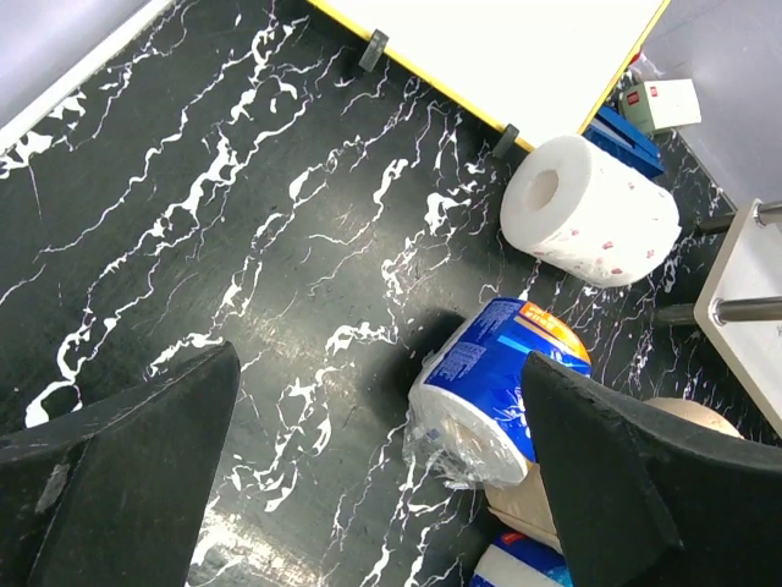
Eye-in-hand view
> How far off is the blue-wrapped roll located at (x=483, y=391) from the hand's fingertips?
198 mm
